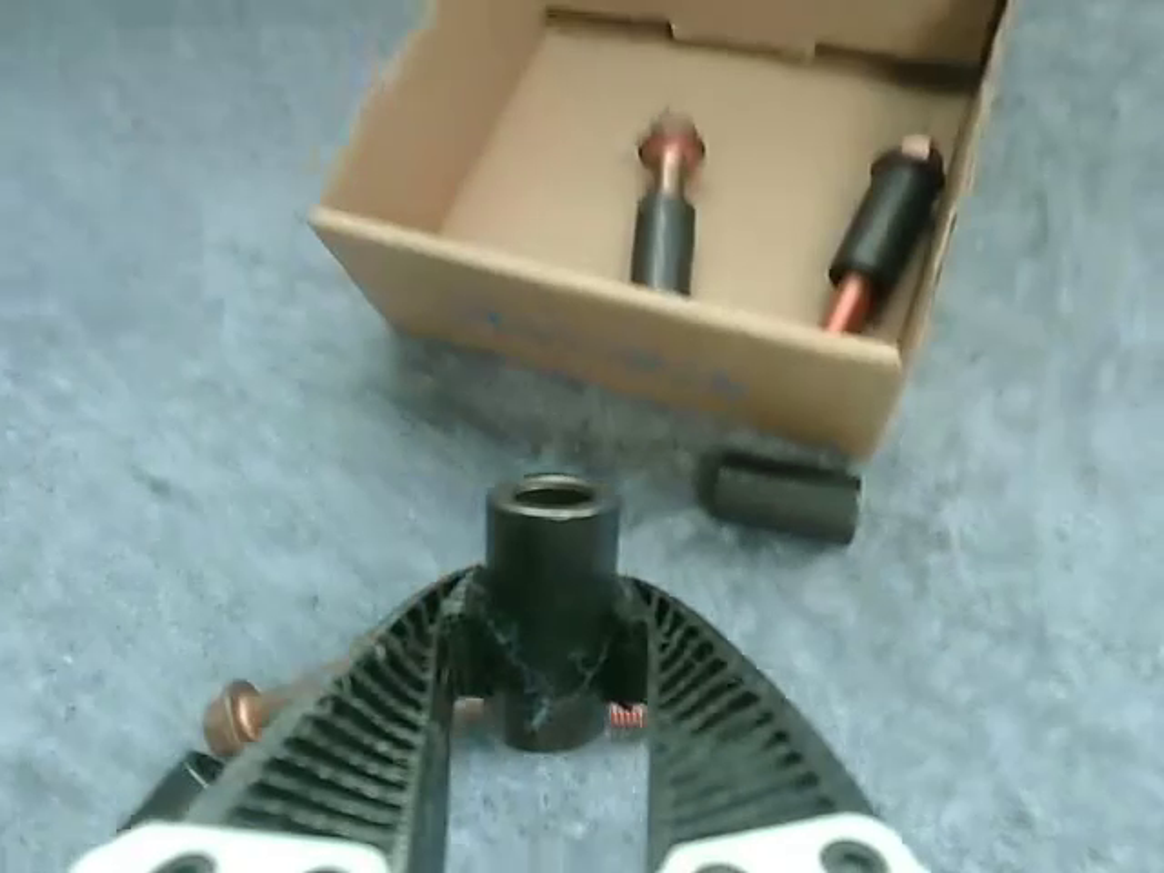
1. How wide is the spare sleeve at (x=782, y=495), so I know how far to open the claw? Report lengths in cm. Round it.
2
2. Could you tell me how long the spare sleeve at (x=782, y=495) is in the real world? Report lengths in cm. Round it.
4
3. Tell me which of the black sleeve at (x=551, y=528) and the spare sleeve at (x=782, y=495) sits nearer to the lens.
black sleeve
